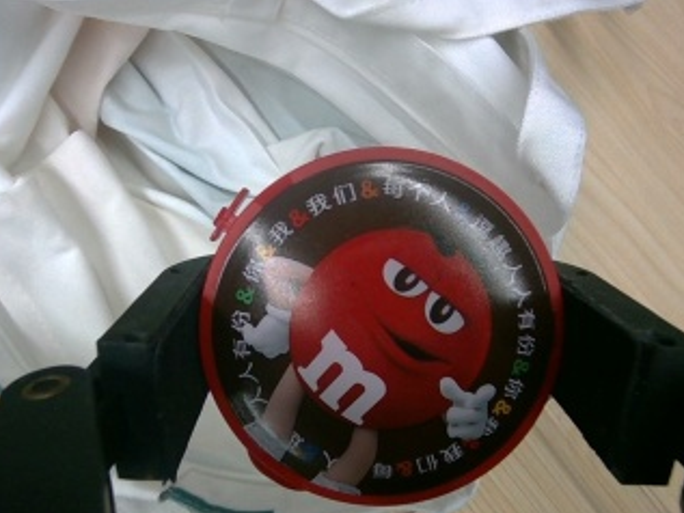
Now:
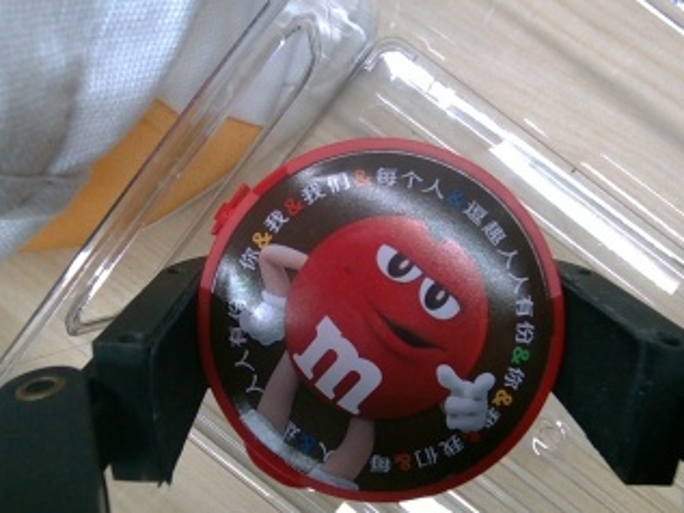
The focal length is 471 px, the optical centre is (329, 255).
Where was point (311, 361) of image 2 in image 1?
moved
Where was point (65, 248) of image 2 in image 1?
hidden
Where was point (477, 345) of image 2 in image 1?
moved
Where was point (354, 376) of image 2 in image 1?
moved
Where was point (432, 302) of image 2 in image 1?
moved
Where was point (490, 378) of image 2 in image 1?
moved
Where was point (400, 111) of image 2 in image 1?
hidden
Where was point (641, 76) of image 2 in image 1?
hidden
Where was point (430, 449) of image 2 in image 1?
moved
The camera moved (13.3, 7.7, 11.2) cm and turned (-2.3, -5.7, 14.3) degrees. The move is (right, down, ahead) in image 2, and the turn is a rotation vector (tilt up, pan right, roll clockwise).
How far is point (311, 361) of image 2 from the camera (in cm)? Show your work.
In image 1: it moved, so can't triangulate
Depth ≈ 7.3 cm
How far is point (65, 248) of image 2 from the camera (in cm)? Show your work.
In image 1: hidden, so can't triangulate
Depth ≈ 16.1 cm
